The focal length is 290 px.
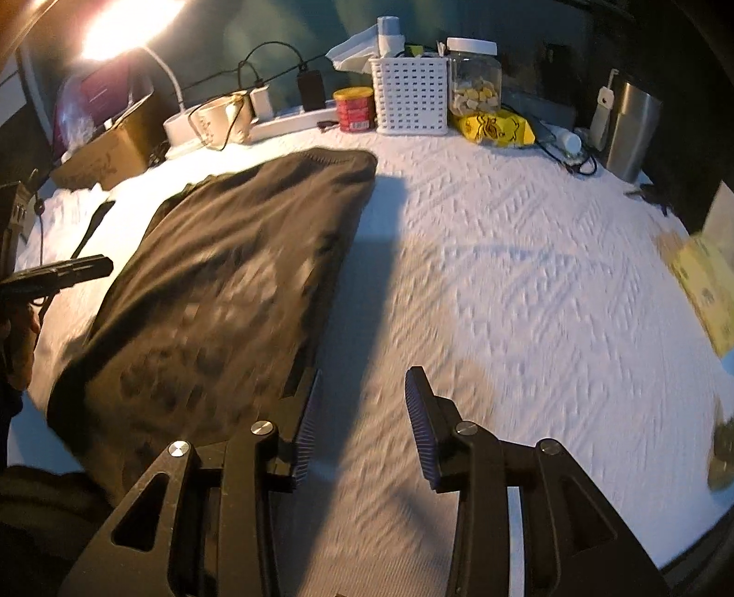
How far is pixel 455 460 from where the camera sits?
2.60 inches

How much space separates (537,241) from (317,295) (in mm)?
182

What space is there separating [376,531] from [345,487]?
0.029 m

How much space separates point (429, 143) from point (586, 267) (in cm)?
24.2

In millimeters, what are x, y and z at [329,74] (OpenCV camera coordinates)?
(-59, -358, 351)

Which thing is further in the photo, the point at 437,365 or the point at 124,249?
the point at 124,249

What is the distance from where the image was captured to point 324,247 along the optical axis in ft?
0.598

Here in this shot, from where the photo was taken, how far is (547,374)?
0.469 ft

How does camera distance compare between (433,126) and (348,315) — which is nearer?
(348,315)

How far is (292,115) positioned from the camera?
0.377 metres

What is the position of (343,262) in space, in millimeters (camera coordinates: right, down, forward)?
(-16, -24, 194)

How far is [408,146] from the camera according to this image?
319 mm

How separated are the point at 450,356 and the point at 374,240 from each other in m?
0.108

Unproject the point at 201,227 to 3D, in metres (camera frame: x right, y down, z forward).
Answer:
(-0.148, -0.064, 0.220)

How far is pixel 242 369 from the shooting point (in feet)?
0.466

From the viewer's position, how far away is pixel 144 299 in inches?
6.74

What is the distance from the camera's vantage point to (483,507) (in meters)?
0.045

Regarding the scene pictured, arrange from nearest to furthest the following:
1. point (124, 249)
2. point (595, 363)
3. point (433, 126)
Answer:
point (595, 363) < point (124, 249) < point (433, 126)

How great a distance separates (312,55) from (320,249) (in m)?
0.379

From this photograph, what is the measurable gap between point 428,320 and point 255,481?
140mm

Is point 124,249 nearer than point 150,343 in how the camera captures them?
No

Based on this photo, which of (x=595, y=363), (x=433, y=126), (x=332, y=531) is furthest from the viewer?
(x=433, y=126)

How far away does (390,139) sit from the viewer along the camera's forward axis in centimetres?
33.5
